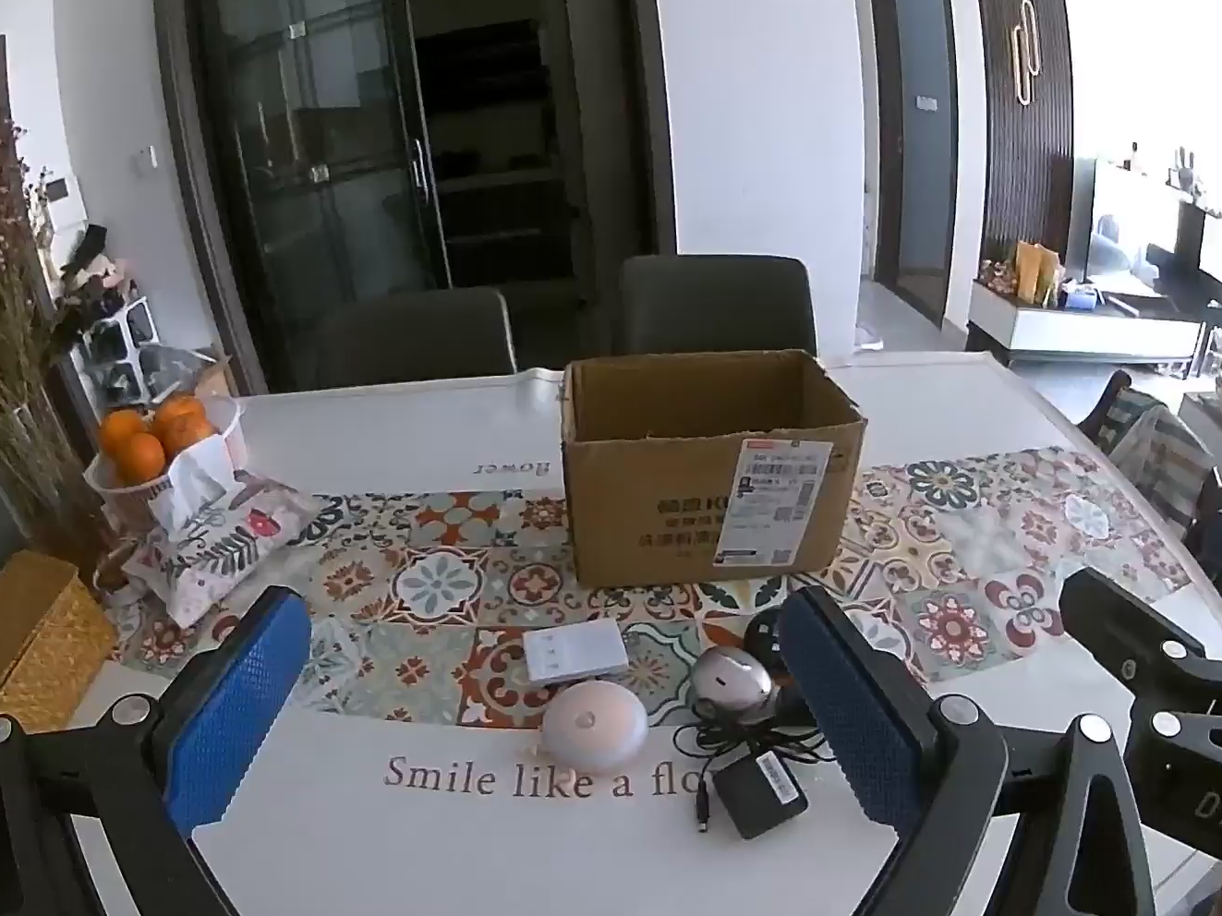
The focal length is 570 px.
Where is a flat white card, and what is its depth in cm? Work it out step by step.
Location: (575, 653)
Opposite edges: (525, 661), (624, 643)
Apparent size = sqrt((624 - 525)^2 + (661 - 643)^2) = 101 px
Actual size: about 7.6 cm
Depth = focal length * actual size / apparent size = 570 * 7.6 / 101 = 42.9 cm
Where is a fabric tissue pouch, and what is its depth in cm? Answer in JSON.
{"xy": [216, 543], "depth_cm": 50.4}
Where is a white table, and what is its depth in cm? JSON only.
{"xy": [458, 891], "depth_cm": 26.6}
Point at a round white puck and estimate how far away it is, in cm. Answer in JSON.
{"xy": [594, 726], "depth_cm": 33.6}
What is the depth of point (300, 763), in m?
0.351
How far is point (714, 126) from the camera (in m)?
1.360
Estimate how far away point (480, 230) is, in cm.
321.6
